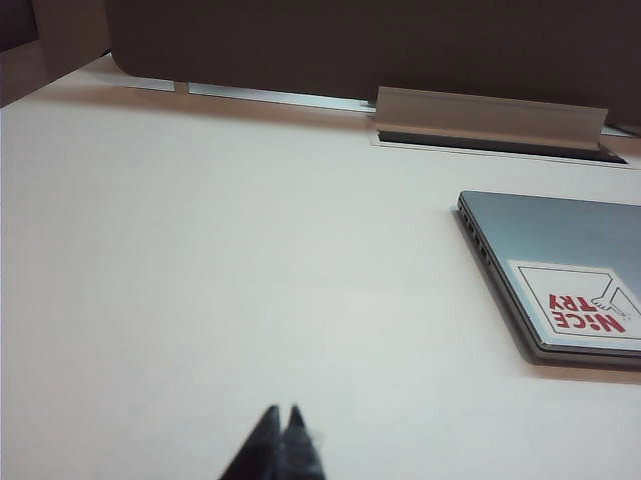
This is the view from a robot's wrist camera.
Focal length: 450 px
### How much further along its pointing direction must the tool tip go to reach the level of the slim silver-grey laptop at x=562, y=259?
a) 0.272 m
b) 0.143 m
a

### lateral delta fingertips to the slim silver-grey laptop at x=562, y=259
a) left by 0.206 m
b) right by 0.206 m
b

